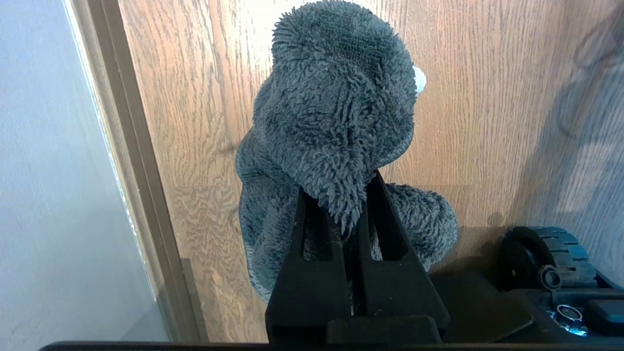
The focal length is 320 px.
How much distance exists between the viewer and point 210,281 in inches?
25.08

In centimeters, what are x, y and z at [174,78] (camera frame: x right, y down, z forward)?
(-20.3, -14.7, 46.3)

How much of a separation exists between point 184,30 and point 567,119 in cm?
56.9

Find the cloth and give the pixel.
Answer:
[336, 112]

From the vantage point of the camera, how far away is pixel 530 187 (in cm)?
52.6

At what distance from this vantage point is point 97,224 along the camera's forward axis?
0.422 metres

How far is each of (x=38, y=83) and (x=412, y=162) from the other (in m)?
0.484

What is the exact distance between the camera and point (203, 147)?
1.671 feet

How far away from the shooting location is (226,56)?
1.468 ft

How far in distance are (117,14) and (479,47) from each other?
488mm

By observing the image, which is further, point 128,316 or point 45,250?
point 128,316

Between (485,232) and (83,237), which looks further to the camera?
(485,232)

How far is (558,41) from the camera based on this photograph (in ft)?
1.414

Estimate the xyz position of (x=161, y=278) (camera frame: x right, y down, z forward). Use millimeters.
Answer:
(-267, 172, 556)

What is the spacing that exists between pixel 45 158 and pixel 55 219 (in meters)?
0.069

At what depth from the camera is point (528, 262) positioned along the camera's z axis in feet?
1.536

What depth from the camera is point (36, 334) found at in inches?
13.50
